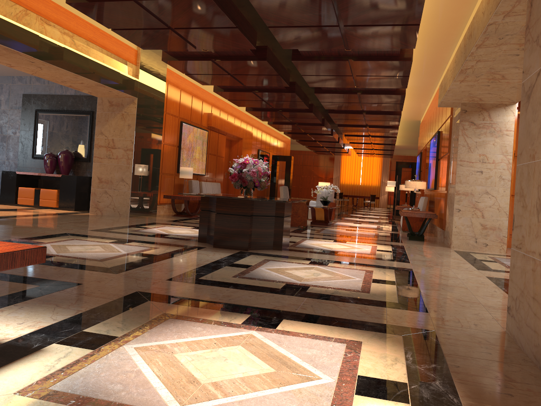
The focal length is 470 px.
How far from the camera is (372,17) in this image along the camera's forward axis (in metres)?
6.28

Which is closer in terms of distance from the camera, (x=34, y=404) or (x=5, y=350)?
(x=34, y=404)

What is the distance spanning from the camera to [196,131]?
46.2 ft

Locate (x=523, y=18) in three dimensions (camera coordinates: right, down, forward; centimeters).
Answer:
(248, -163, 459)

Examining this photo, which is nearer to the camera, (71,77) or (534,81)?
(534,81)

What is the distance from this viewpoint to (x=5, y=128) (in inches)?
506

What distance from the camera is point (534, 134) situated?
3.01 m

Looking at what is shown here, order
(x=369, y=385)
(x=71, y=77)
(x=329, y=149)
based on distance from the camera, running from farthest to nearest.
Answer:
1. (x=329, y=149)
2. (x=71, y=77)
3. (x=369, y=385)

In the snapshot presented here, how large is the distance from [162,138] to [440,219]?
7.08m

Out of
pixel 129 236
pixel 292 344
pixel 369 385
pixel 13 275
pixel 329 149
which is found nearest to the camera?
pixel 369 385

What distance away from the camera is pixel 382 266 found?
19.8 feet

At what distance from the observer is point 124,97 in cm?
1074

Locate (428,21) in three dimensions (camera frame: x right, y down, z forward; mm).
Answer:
(2923, -3017, 8678)

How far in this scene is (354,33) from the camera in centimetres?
695

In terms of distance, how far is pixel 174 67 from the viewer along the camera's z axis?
9.82m

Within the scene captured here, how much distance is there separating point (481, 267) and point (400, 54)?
12.8 ft

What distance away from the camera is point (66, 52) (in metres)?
8.30

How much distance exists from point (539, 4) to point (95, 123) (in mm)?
11052

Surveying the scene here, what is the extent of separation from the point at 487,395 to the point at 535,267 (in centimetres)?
96

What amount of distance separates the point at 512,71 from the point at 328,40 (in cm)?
268

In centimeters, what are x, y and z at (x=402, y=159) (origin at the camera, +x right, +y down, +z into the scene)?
(922, -174, 3274)

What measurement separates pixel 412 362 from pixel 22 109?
510 inches
